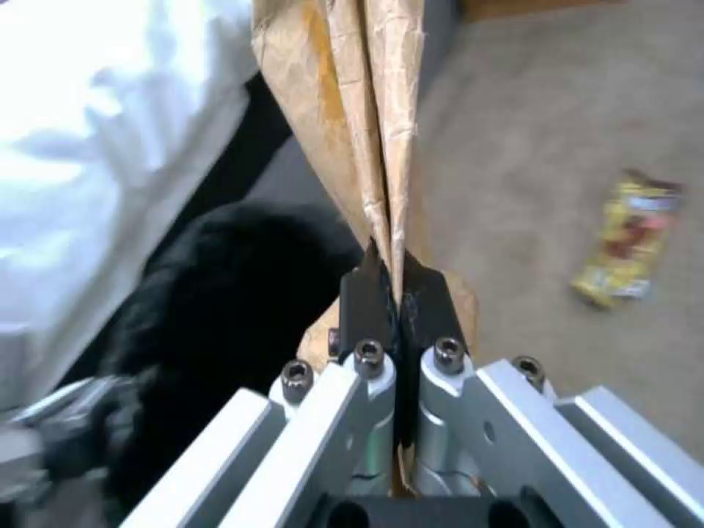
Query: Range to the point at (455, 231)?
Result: 69.9 cm, roughly.
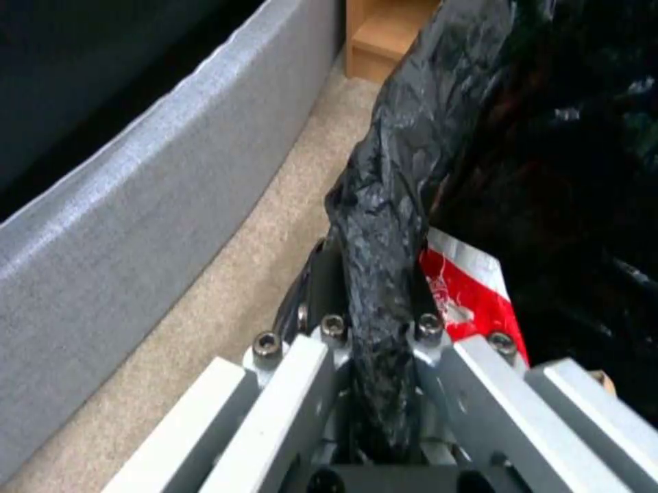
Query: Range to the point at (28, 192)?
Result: 30.2 cm, roughly.
